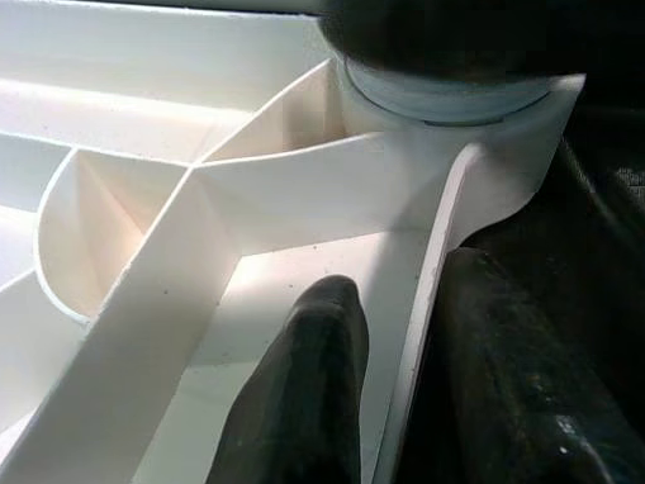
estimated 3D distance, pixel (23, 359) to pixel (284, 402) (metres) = 0.091
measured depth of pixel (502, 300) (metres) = 0.073
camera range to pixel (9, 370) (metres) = 0.124
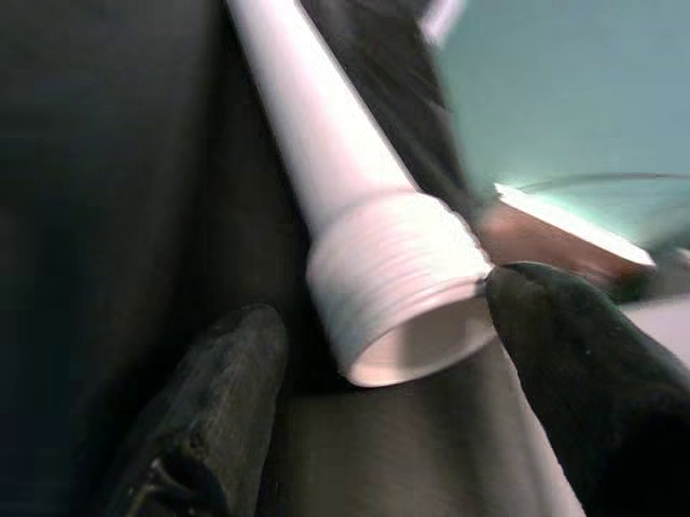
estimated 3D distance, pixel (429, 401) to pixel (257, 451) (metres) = 0.061
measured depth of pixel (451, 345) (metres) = 0.113
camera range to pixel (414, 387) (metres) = 0.121
